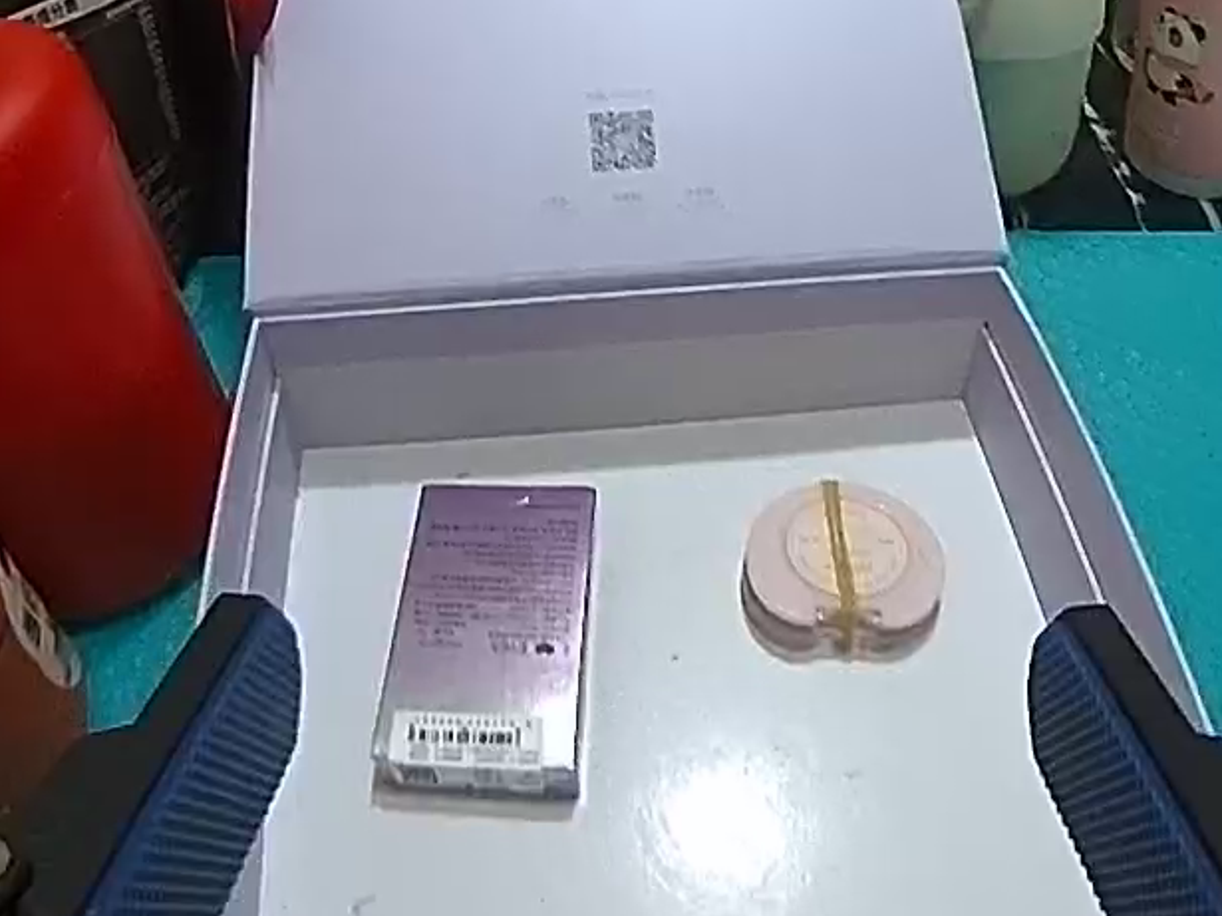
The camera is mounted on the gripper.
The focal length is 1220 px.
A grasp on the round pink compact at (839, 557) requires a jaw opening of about 0.056 m.
